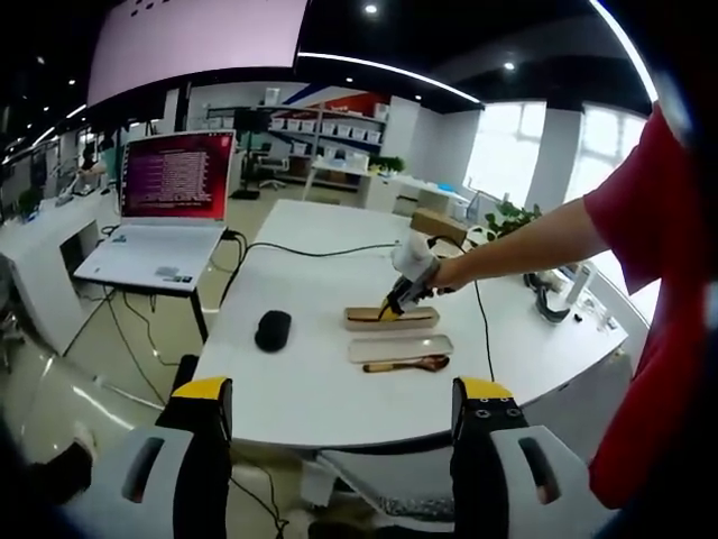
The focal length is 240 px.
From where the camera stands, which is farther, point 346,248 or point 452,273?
point 346,248

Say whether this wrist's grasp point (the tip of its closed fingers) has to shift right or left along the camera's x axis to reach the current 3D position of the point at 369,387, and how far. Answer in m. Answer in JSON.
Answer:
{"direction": "right", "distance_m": 0.034}

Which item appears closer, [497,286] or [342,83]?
[497,286]

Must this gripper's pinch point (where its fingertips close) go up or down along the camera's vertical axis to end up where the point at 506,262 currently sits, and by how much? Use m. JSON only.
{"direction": "up", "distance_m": 0.066}

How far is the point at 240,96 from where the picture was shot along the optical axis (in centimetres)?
450.5

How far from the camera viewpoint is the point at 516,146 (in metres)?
2.82

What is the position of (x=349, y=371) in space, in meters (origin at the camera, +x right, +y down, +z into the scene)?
(-0.004, 0.177, 0.399)

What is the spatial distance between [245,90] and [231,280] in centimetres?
670.7

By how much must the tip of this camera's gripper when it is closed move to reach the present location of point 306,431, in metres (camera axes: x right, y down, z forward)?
(-0.062, 0.182, 0.160)

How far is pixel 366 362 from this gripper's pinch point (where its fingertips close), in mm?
324

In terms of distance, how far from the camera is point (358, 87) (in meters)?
4.85

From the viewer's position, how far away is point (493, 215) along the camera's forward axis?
1056 mm

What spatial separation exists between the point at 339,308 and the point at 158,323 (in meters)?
1.50

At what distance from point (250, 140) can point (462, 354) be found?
435.0 cm

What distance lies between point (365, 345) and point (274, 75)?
22.398ft

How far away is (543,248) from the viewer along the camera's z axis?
262 millimetres

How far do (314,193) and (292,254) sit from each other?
13.572 ft

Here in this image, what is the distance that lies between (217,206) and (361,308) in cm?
42.9

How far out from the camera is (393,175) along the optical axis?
346.4cm

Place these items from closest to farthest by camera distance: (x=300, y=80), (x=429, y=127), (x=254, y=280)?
(x=254, y=280) < (x=300, y=80) < (x=429, y=127)

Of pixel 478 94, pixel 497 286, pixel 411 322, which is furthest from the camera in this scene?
pixel 478 94

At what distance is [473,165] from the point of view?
13.435ft

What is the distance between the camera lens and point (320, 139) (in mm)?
5185

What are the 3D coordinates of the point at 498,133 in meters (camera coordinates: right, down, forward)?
(2.753, -2.593, 3.241)

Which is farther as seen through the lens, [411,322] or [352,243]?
[352,243]

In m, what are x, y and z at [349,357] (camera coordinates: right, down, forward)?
(-0.004, 0.161, 0.427)

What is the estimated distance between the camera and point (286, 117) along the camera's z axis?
4.88 meters
